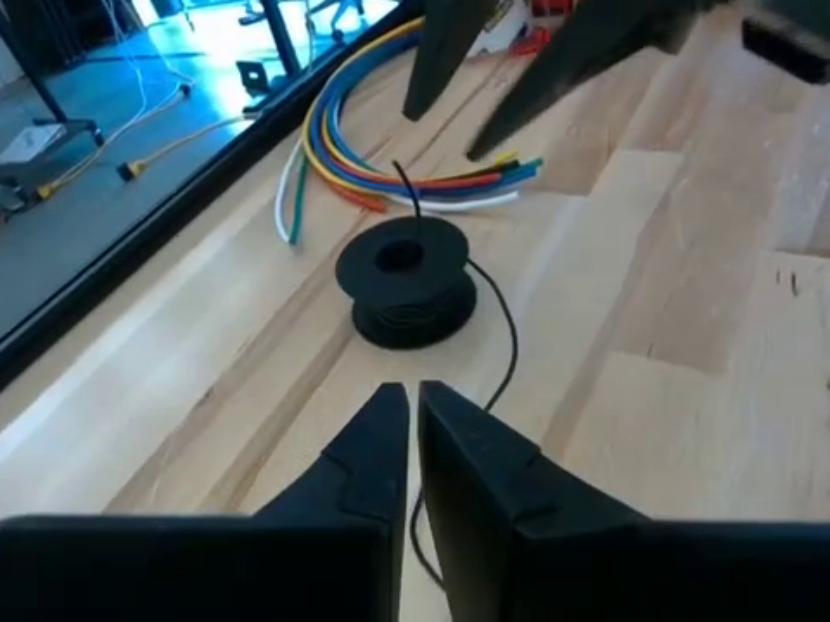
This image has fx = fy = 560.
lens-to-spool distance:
26.8 centimeters
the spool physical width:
5.6 centimeters
